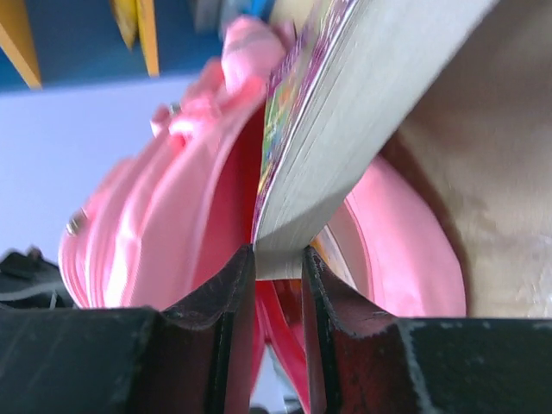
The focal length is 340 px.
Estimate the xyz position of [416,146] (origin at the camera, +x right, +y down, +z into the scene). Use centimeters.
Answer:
(9.2, -4.6, 23.3)

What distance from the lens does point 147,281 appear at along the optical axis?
19.4 centimetres

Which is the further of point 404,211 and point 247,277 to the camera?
point 404,211

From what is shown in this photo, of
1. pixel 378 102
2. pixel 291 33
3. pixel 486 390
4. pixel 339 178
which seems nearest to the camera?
pixel 486 390

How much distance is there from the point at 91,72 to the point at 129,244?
0.323m

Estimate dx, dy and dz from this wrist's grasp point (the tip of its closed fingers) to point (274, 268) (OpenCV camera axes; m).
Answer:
(-0.002, 0.006, -0.003)

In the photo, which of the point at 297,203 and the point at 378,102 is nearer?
the point at 378,102

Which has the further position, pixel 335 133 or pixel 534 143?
pixel 534 143

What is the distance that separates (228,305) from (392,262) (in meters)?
0.165

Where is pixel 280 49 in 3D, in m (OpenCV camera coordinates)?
(-0.002, -0.158, 0.328)

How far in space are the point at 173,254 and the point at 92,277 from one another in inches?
2.25

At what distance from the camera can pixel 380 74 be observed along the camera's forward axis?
8.5 centimetres

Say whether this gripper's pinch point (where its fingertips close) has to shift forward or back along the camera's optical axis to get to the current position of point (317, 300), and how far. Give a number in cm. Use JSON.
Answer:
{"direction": "back", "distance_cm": 6.1}

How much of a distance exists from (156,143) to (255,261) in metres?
0.162

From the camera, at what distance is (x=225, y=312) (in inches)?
3.00

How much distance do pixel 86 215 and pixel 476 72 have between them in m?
0.266

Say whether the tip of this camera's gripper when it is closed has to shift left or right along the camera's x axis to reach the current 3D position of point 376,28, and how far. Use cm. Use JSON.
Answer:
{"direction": "right", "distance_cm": 2.3}

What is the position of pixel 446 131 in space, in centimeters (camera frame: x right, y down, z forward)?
(10.1, -5.0, 20.8)

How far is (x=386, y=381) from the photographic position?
0.141ft

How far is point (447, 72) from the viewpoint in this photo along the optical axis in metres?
0.197

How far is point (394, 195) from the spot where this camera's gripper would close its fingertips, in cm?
11.0

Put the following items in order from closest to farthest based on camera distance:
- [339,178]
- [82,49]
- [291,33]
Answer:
1. [339,178]
2. [291,33]
3. [82,49]

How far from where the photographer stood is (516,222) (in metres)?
0.179

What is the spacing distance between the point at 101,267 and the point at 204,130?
113 millimetres

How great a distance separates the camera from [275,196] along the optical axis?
0.117 meters

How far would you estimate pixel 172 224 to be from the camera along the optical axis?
209 millimetres

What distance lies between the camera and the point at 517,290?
18.7 centimetres
